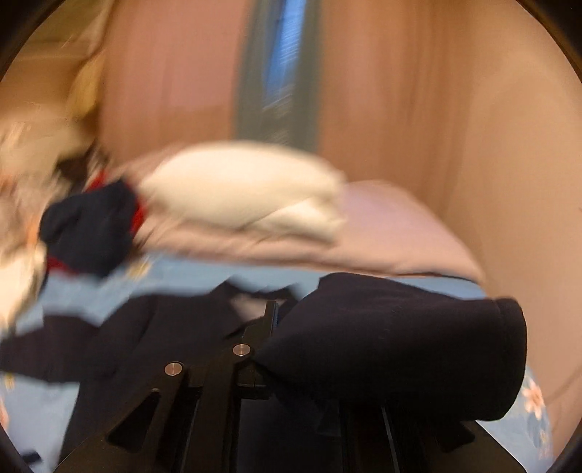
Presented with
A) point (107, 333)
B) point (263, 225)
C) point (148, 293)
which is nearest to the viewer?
point (107, 333)

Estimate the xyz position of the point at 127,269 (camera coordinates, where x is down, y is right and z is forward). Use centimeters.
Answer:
(4.6, -40.2, 45.0)

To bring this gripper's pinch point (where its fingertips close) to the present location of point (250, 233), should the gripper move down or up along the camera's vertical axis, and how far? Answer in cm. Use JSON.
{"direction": "up", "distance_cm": 7.9}

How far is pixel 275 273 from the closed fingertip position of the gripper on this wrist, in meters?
0.382

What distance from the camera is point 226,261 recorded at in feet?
1.738

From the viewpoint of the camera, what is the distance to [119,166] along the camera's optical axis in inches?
40.14

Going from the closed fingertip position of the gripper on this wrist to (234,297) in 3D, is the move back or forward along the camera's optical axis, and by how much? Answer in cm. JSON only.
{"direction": "forward", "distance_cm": 27.9}

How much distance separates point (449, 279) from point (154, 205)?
85.8cm

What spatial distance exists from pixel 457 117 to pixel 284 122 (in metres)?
0.960

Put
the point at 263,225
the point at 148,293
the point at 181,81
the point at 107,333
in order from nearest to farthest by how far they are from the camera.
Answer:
the point at 107,333 → the point at 148,293 → the point at 263,225 → the point at 181,81

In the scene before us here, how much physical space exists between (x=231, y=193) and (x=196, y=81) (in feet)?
2.863

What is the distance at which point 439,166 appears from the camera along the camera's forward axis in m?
0.988

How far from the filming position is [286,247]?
529 mm

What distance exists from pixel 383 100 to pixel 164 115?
114.1cm

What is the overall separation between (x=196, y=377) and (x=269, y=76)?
1.168m

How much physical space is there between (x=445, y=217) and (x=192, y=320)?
1340 millimetres

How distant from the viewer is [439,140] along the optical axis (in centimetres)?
91.2

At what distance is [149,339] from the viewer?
30.7 cm

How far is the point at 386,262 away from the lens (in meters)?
0.533

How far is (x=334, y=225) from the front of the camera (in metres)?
0.503

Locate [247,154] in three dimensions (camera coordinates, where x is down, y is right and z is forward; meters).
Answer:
(-0.250, -0.110, 0.538)

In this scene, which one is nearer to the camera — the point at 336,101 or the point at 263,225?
the point at 263,225

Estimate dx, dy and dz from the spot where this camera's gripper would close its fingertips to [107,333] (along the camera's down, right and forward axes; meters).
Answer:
(0.110, -0.328, 0.153)

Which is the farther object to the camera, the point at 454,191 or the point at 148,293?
the point at 454,191

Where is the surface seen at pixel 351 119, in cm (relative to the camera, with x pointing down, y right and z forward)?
(-63.9, 29.8, 93.1)

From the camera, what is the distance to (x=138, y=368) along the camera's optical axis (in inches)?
9.79

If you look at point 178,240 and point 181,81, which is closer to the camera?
point 178,240
